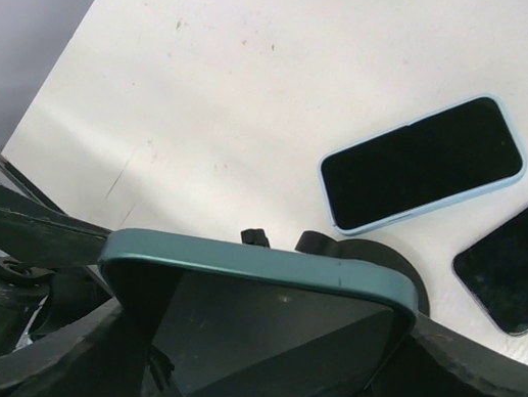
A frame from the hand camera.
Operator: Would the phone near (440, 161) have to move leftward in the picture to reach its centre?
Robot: yes
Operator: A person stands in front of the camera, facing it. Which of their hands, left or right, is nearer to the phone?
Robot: left
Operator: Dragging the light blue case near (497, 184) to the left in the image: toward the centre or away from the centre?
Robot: toward the centre
